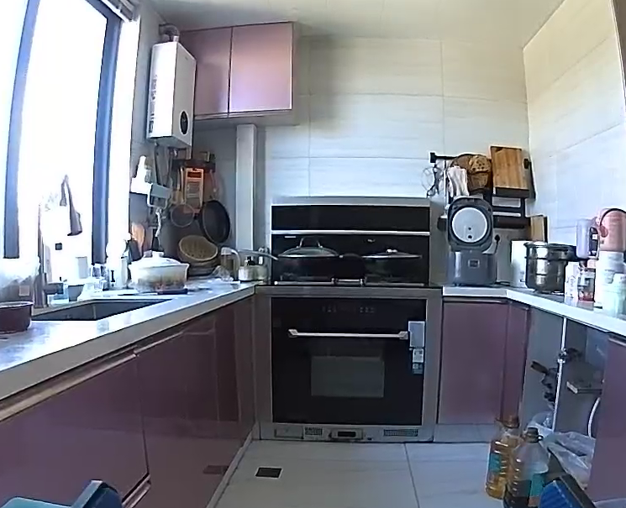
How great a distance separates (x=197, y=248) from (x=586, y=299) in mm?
2059

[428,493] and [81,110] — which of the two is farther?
[81,110]

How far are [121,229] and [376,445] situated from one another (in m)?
1.626

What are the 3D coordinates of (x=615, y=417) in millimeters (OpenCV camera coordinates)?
(835, 421, 1191)

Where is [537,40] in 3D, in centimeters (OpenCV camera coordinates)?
(129.7, -132.3, 269.6)

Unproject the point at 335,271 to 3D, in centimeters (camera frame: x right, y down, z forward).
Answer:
(11.5, 8.9, 263.2)

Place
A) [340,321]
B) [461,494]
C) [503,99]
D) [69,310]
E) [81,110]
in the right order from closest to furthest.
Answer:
[69,310] → [461,494] → [81,110] → [340,321] → [503,99]

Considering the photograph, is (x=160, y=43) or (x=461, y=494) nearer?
(x=461, y=494)

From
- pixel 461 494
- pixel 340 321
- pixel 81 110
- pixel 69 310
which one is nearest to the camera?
pixel 69 310

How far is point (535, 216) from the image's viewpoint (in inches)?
110.53

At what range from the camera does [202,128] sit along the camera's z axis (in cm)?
303.5

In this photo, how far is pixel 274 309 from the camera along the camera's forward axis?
250.4cm

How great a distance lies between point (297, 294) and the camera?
8.204 ft

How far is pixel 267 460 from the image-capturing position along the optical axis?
2.233m

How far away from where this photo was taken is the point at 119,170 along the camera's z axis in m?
2.366

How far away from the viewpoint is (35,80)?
176.3 centimetres

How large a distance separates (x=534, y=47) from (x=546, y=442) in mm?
2293

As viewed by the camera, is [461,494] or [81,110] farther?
[81,110]

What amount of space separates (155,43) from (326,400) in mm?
2116

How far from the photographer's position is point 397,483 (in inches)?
77.94

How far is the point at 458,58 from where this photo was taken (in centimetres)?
300.0

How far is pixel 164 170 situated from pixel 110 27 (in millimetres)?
851

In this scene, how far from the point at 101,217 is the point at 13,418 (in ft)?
6.062
